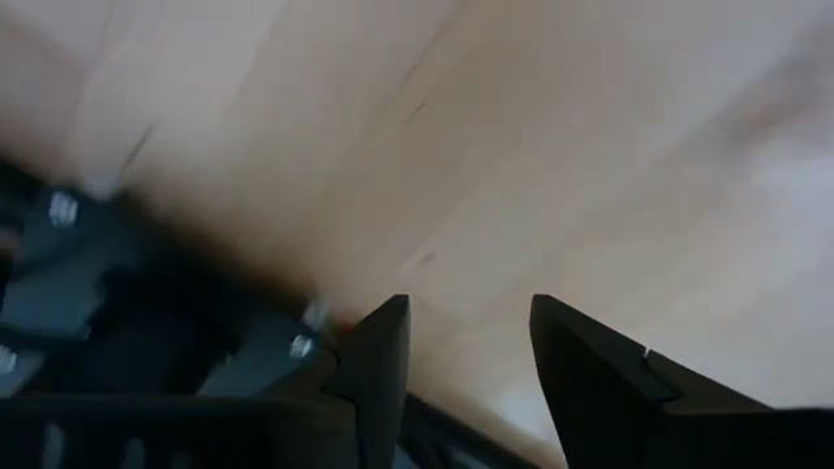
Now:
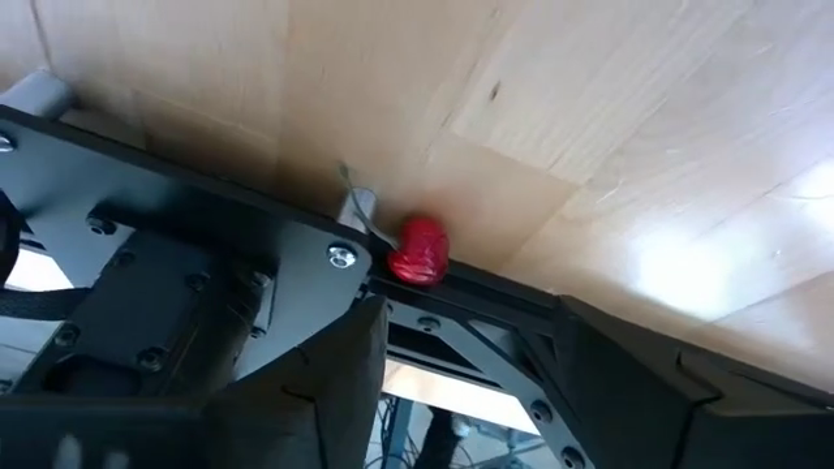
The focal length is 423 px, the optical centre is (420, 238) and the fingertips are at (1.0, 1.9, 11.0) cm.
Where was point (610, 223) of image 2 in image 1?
[478, 355]
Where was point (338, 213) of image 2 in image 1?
[302, 314]
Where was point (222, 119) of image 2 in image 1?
[229, 232]
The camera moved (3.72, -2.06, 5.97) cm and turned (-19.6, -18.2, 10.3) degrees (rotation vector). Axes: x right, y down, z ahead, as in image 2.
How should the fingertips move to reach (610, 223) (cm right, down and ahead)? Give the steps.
Same point in image 1: (478, 355)
Lens distortion: small
With the camera's turn undone = (478, 355) rotated by (19.6, 18.2, -10.3) degrees = (631, 185)
Shift in y = 185 − 223 = -38 px
Pixels from centre = 185 − 238 = -53 px
Depth = (focal length × move down − pixels from centre × move ahead) / shift = (423 × (-2.06) − (-53) × 5.97) / (-38) = (-871.38 − (-316.41)) / (-38) = -554.97 / (-38) = 14.6 cm
Right of the camera = (x − centre x) × depth / focal length = (610 − 420) × 14.6 / 423 = 6.6 cm
Down from the camera = (y − centre y) × depth / focal length = (223 − 238) × 14.6 / 423 = -0.5 cm
From the fingertips = (right, down, depth) − fingertips = (6.6, -0.5, 14.6) − (1.0, 1.9, 11.0) = (5.6, -2.4, 3.6) cm
If I closed now, would that point be between the fingertips? no
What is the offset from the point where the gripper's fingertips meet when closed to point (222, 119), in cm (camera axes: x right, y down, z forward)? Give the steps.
Same point in image 1: (229, 232)
Lens distortion: small
With the camera's turn undone = (229, 232) rotated by (19.6, 18.2, -10.3) degrees = (359, 110)
Shift in x = 359 − 222 = 137 px
Pixels from centre = 359 − 420 = -61 px
Depth = (focal length × move right − pixels from centre × move ahead) / shift = (423 × 3.72 − (-61) × 5.97) / 137 = (1573.56 − (-364.17)) / 137 = 1937.73 / 137 = 14.1 cm
Right of the camera = (x − centre x) × depth / focal length = (222 − 420) × 14.1 / 423 = -6.6 cm
Down from the camera = (y − centre y) × depth / focal length = (119 − 238) × 14.1 / 423 = -4.0 cm
From the fingertips = (right, down, depth) − fingertips = (-6.6, -4.0, 14.1) − (1.0, 1.9, 11.0) = (-7.6, -5.9, 3.1) cm
If I closed now, would that point be between the fingertips? no
